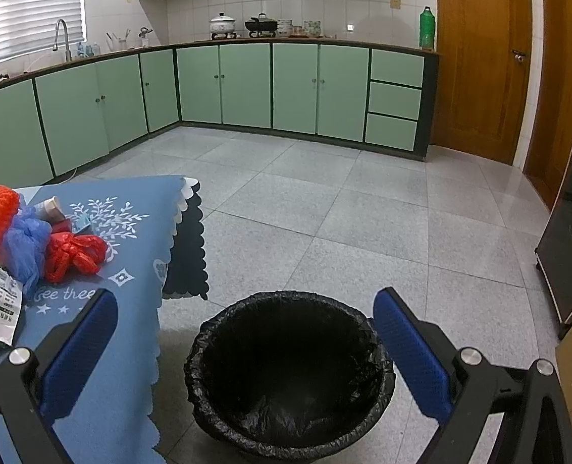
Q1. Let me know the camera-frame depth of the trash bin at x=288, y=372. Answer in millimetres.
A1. About 655 mm.

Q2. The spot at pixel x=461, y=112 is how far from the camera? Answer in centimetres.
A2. About 209.9 cm.

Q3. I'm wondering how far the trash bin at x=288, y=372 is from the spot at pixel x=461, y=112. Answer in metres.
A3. About 2.396 m.

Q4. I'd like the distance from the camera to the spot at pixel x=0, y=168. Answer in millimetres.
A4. About 1144 mm.

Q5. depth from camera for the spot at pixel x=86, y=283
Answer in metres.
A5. About 0.312 m.

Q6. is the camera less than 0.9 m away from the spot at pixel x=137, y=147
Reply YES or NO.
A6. NO.

